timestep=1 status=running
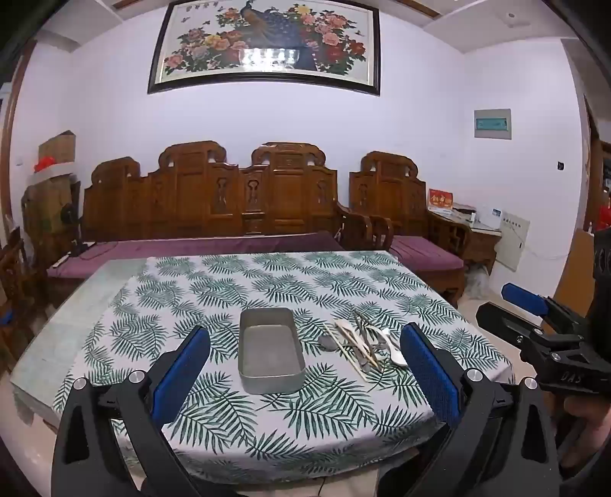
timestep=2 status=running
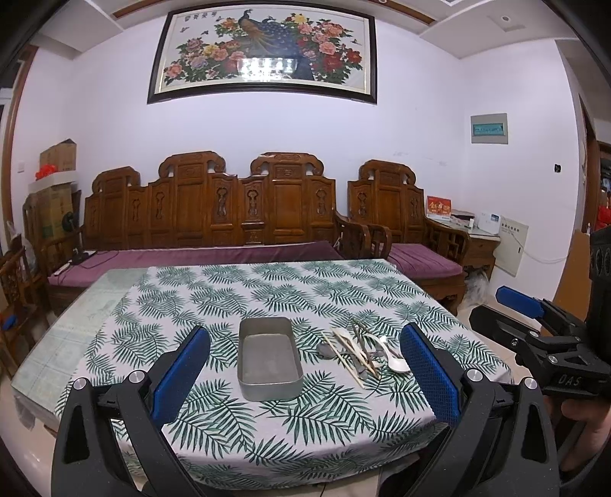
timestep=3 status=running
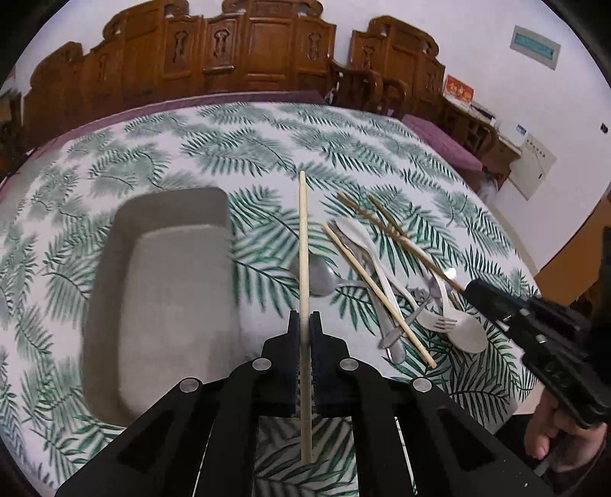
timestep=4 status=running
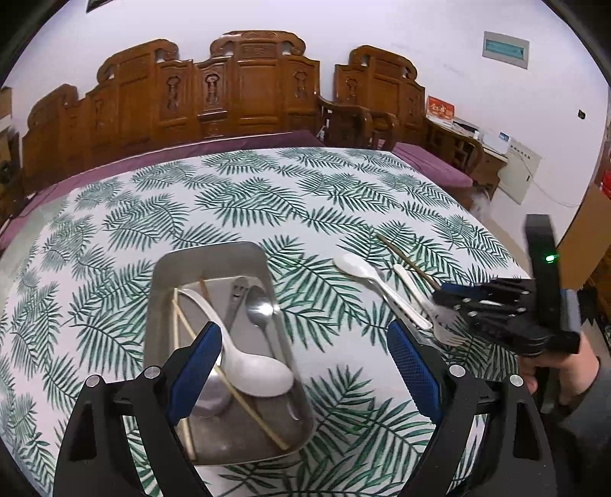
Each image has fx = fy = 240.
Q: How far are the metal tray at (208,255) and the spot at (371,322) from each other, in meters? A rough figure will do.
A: 0.2 m.
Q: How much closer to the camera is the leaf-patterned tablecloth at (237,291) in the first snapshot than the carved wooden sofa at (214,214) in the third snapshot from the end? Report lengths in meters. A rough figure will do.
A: 0.8 m.
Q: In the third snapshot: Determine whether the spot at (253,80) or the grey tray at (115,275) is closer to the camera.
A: The grey tray at (115,275).
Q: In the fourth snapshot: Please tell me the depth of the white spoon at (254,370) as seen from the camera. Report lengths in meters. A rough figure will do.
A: 0.2 m.
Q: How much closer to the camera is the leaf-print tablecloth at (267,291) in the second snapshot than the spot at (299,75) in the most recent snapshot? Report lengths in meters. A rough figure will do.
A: 0.2 m.
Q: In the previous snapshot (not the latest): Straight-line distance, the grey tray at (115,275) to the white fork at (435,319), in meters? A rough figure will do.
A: 0.3 m.
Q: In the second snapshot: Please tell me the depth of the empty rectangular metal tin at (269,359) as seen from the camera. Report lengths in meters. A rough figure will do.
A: 0.5 m.
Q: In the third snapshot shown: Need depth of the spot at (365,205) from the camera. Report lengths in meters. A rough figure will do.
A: 0.3 m.
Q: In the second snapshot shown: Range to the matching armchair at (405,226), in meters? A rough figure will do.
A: 1.8 m.
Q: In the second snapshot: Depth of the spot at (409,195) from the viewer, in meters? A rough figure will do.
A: 1.8 m.
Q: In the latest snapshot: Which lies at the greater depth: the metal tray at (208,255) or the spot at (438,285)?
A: The spot at (438,285).
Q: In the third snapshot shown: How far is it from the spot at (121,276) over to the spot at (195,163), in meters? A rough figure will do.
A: 0.2 m.
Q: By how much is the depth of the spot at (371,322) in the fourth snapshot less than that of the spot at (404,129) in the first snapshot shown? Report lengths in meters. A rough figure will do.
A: 1.3 m.
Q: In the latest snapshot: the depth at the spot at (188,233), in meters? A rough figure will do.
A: 0.3 m.
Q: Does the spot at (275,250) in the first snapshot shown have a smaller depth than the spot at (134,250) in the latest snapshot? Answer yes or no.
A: No.
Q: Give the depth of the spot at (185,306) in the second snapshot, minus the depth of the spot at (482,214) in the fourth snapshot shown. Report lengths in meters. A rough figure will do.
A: -0.8 m.
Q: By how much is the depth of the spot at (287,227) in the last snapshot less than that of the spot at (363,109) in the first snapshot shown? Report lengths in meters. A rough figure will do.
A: 1.1 m.
